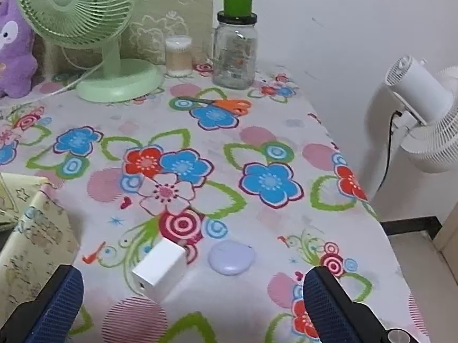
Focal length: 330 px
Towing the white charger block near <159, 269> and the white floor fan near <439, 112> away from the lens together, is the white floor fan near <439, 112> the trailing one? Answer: no
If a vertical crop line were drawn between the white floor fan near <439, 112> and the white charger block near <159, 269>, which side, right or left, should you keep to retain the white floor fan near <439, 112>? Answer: right
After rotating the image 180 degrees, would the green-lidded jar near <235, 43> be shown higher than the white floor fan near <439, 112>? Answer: no
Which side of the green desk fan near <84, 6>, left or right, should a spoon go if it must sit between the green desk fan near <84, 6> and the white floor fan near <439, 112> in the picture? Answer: right
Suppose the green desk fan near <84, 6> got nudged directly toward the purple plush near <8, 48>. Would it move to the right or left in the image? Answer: left
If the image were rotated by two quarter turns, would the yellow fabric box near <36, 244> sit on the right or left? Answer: right
